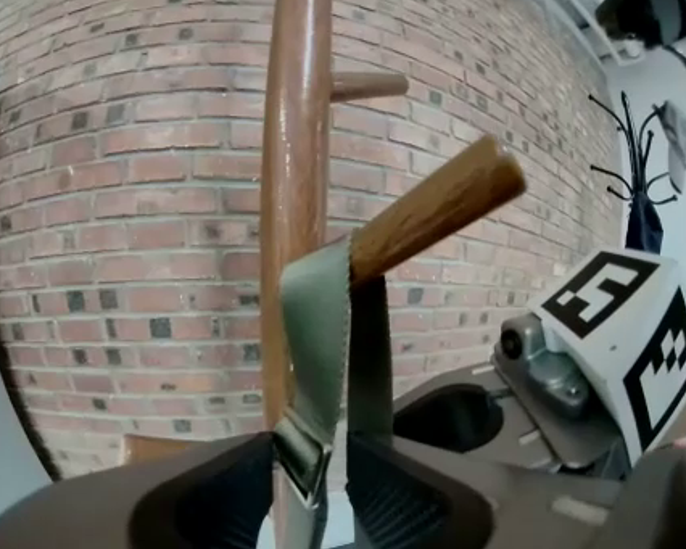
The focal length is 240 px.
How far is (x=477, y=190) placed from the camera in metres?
0.055

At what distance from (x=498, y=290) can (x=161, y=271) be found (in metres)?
0.826

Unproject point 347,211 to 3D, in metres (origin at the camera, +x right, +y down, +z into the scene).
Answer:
(0.009, -0.123, 0.477)

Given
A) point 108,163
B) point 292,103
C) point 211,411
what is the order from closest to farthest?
point 292,103 < point 108,163 < point 211,411

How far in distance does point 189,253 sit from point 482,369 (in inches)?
17.68

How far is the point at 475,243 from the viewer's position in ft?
1.979

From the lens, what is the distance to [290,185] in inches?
4.12

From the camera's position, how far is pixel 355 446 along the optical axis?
0.258 feet

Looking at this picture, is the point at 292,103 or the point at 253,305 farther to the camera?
the point at 253,305

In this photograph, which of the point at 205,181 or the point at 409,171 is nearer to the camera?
the point at 205,181

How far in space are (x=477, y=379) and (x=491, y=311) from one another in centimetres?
62.0

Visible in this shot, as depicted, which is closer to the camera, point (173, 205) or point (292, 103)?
point (292, 103)

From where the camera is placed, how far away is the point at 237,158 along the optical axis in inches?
15.58

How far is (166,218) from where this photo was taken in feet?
1.190

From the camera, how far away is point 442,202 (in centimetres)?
6.1

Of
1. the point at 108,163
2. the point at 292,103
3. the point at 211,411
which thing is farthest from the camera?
the point at 211,411

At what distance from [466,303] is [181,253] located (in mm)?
666

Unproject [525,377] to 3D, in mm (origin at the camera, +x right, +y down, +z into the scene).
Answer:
(99, 50, 108)

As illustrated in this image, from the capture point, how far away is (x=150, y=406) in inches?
14.52

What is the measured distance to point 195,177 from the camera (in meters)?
0.374

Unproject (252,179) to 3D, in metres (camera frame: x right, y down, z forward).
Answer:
(-0.157, -0.174, 0.409)

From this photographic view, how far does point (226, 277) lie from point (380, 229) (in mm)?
394
